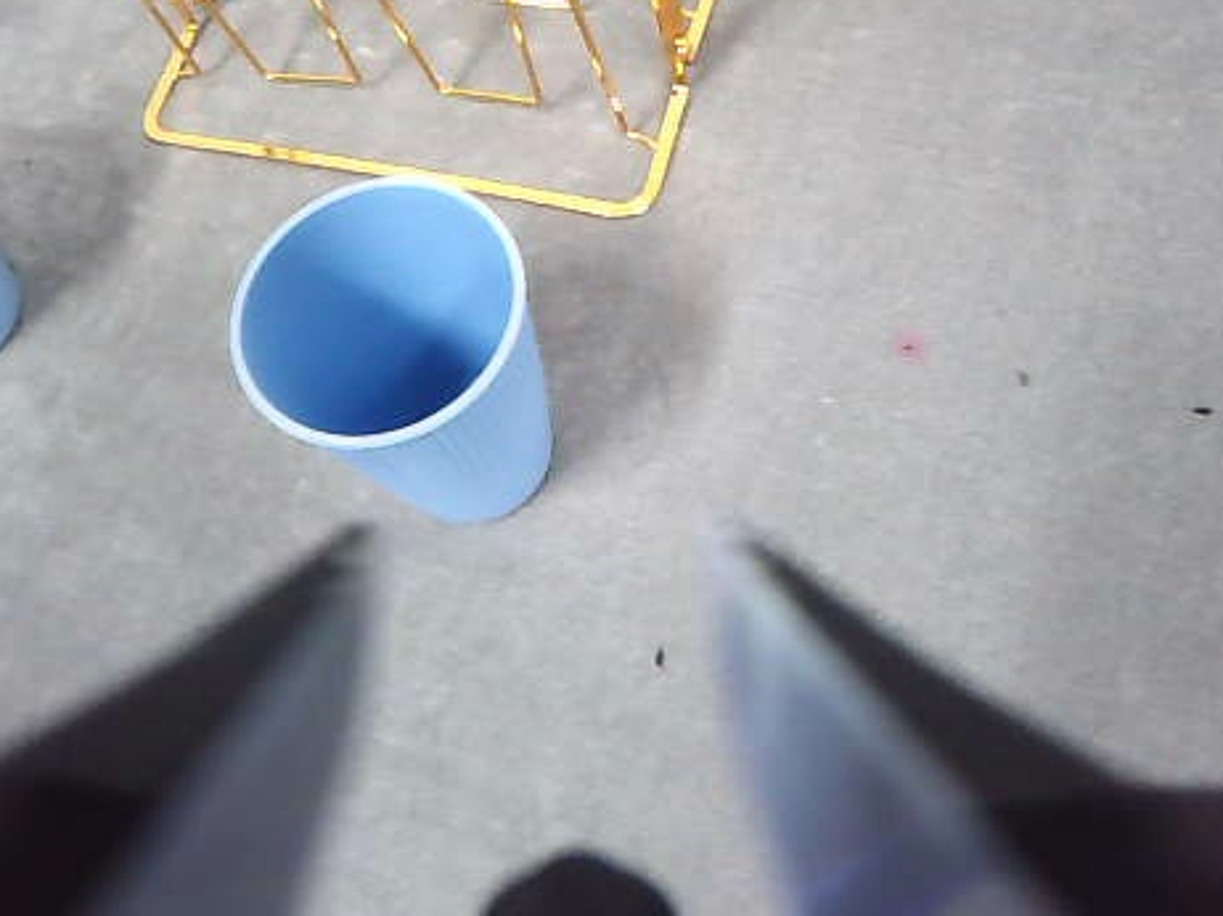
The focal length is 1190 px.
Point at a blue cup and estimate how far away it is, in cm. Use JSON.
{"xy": [379, 321], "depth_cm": 39.0}
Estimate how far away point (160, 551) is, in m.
0.421
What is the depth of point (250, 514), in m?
0.421
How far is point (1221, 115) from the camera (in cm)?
42.2
